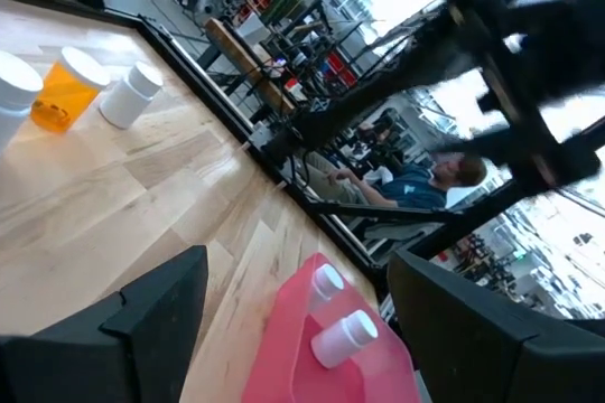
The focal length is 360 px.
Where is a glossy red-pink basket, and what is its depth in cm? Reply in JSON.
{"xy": [373, 378], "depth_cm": 46.7}
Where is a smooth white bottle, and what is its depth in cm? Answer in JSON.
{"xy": [343, 339], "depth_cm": 40.5}
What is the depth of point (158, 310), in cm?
6.9
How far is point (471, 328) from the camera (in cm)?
7.0
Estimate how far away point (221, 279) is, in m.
0.385
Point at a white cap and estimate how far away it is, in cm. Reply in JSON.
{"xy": [77, 62], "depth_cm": 31.0}
